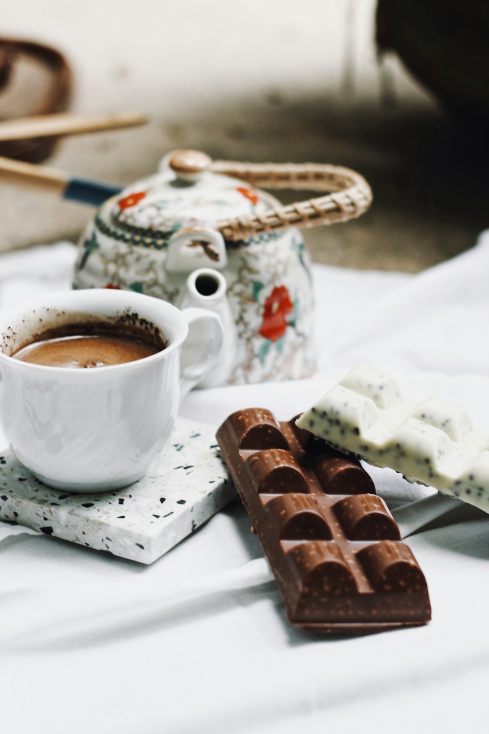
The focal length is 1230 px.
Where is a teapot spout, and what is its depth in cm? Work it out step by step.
Location: (218, 303)
Endpoints: (203, 268), (216, 385)
Span in pixels = √((216 - 203)² + (385 - 268)²) = 118 px
True span ≈ 6.2 cm
Distance from the camera = focal length × true span / span in pixels = 1230 × 6.2 / 118 = 64.6 cm
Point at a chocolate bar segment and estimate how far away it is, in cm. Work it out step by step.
Location: (322, 529)
Endpoints: (237, 412), (395, 626)
Span in pixels = √((395 - 237)² + (626 - 412)²) = 266 px
True span ≈ 11.1 cm
Distance from the camera = focal length × true span / span in pixels = 1230 × 11.1 / 266 = 51.3 cm
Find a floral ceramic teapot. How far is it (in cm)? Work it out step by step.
Location: (226, 245)
Endpoints: (96, 217), (309, 271)
Span in pixels = √((309 - 96)² + (271 - 217)²) = 220 px
True span ≈ 12.0 cm
Distance from the camera = focal length × true span / span in pixels = 1230 × 12.0 / 220 = 67.1 cm
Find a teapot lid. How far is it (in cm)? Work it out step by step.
Location: (183, 197)
Endpoints: (102, 208), (269, 194)
Span in pixels = √((269 - 102)² + (208 - 194)²) = 168 px
True span ≈ 9.2 cm
Distance from the camera = focal length × true span / span in pixels = 1230 × 9.2 / 168 = 67.4 cm
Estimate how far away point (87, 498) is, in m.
0.552
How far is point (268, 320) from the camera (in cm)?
67.2
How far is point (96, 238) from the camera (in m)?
0.684
